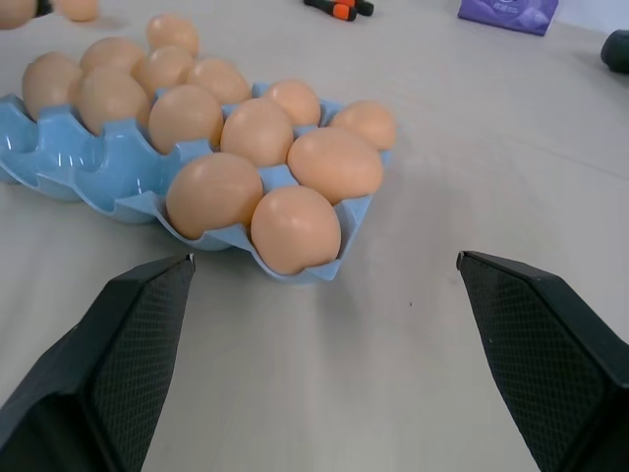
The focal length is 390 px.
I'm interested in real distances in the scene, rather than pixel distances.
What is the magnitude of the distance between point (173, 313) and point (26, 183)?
153mm

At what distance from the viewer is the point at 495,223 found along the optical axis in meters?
0.232

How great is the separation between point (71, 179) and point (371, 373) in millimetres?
158

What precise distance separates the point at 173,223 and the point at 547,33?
0.604m

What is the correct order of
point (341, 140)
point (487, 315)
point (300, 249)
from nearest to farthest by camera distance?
1. point (487, 315)
2. point (300, 249)
3. point (341, 140)

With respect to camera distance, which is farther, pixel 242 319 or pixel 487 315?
pixel 242 319

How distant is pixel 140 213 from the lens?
0.181 m

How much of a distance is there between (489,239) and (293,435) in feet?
0.500

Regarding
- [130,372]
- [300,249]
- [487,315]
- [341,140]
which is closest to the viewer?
[130,372]

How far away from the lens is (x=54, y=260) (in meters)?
0.183

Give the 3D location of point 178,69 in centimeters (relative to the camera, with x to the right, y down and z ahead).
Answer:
(-8.5, -10.5, 24.7)

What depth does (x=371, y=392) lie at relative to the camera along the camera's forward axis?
0.152m

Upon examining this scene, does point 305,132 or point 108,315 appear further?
point 305,132

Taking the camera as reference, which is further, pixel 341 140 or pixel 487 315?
pixel 341 140

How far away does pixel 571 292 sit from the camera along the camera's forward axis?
0.071 m

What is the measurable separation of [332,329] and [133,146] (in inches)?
5.53

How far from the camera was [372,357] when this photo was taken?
16.3 centimetres

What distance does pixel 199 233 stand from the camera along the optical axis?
173 mm

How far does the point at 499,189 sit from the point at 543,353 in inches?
8.37

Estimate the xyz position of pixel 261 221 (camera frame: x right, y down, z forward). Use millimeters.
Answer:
(-21, -5, 162)

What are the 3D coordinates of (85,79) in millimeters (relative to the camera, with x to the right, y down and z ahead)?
(-127, -87, 217)

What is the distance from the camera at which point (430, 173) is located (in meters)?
0.262

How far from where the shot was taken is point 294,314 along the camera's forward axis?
177mm
